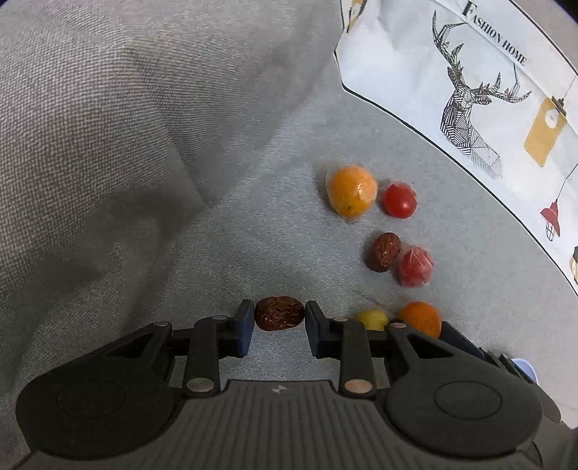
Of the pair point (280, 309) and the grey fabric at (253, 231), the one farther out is the grey fabric at (253, 231).
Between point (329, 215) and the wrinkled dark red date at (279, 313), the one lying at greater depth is point (329, 215).
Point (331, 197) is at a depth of 8 inches.
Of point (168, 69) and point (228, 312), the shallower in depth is point (168, 69).
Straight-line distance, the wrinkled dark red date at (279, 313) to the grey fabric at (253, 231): 3 inches.
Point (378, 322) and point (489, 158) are 12 inches apart.
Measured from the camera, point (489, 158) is 11 inches away.
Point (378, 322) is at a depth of 7 inches.
